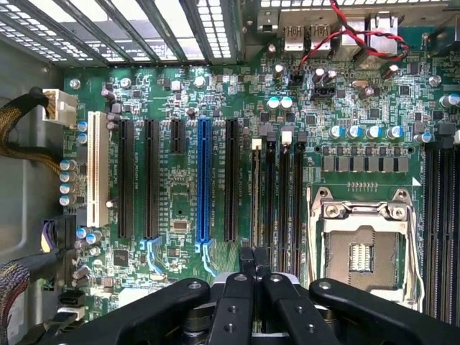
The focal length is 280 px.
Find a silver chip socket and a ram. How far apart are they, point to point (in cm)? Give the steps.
Silver chip socket: at (363, 252), depth ≈ 20.4 cm
Ram: at (256, 195), depth ≈ 20.8 cm
Gap across the image ≈ 8.7 cm
Depth gap = 20.8 − 20.4 = 0.4 cm
Straight-line distance = √(gap across the image² + depth gap²) = √(8.7² + 0.4²) = 8.7 cm
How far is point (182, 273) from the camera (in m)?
0.217
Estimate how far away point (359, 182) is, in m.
0.205
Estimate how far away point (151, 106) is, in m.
0.218
